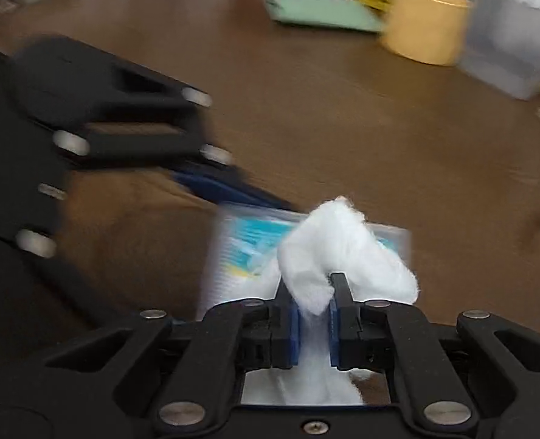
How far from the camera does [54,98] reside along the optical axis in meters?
0.157

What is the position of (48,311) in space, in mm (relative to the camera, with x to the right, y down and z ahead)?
(-73, 31, 134)

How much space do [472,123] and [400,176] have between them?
0.138 metres

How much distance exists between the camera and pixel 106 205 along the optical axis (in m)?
0.254

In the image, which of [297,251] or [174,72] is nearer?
[297,251]

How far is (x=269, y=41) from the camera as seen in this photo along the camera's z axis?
1.561 feet

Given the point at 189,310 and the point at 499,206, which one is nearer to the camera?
the point at 189,310

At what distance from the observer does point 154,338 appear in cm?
8.5

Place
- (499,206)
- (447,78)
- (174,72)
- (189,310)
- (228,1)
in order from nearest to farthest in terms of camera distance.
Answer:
(189,310), (499,206), (174,72), (447,78), (228,1)

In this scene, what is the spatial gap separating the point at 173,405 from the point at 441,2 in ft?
1.671

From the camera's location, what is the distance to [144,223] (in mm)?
247

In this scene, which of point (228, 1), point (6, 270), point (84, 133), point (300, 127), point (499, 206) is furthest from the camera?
point (228, 1)

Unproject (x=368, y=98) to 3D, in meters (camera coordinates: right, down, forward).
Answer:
(0.090, -0.111, 0.399)

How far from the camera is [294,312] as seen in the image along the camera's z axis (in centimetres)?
11.3

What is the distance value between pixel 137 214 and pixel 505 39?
1.411ft

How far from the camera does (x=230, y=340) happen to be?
8.5 centimetres

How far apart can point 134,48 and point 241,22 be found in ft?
0.501

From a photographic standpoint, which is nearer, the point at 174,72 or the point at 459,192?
the point at 459,192

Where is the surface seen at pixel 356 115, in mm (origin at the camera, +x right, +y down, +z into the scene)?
(73, -87, 371)

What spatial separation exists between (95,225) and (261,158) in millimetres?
122

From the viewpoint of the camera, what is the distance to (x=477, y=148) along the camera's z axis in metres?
0.354

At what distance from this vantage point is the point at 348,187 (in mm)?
296

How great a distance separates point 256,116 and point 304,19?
0.777ft
